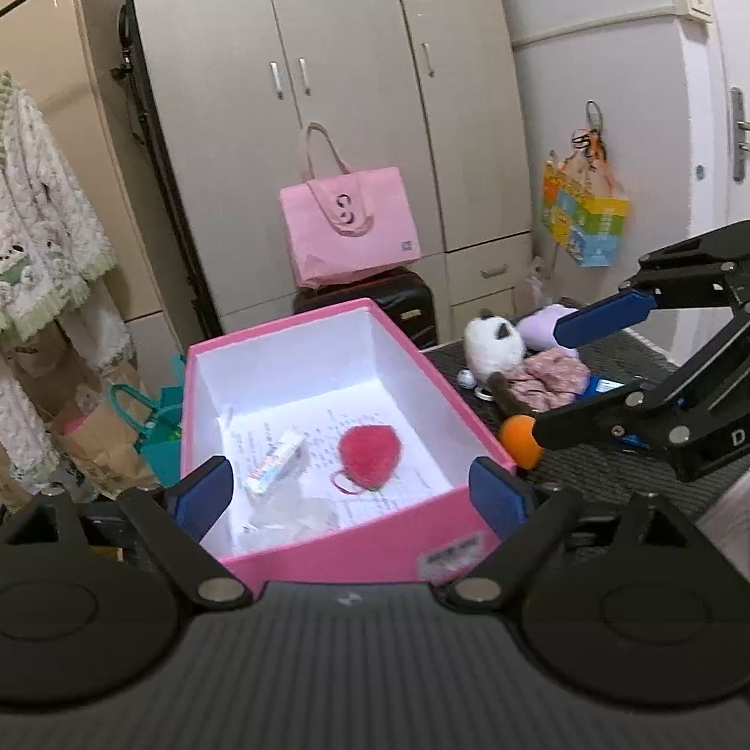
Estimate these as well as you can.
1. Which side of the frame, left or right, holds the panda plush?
right
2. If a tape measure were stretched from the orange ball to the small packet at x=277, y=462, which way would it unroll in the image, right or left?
left
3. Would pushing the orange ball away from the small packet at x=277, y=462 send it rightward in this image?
yes
